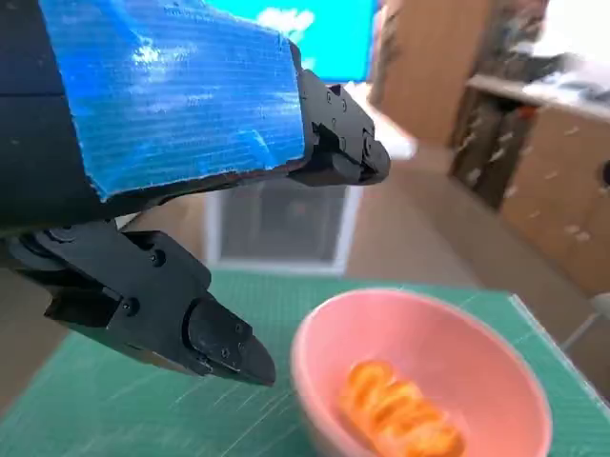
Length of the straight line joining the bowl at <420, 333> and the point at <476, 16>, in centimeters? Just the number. 347.7
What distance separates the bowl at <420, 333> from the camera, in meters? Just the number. 0.380
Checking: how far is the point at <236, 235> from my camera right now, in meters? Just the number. 1.579
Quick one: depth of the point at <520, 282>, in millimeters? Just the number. 1926
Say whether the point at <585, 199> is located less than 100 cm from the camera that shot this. no
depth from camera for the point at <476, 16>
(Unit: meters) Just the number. 3.022
